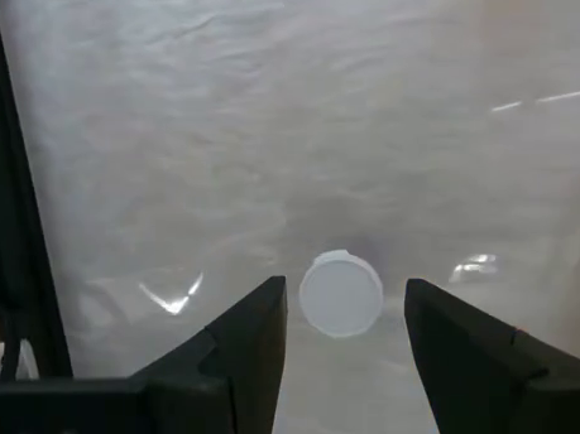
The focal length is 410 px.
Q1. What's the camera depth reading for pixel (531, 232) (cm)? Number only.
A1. 17.5

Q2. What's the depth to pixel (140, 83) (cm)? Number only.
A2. 21.0

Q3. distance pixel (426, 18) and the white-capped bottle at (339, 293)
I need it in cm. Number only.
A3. 12.9

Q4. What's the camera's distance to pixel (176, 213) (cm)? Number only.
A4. 21.1

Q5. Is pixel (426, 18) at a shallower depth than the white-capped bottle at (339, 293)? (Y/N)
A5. N.

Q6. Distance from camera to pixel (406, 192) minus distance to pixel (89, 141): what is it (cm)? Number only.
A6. -3.3

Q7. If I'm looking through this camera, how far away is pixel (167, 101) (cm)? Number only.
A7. 20.8

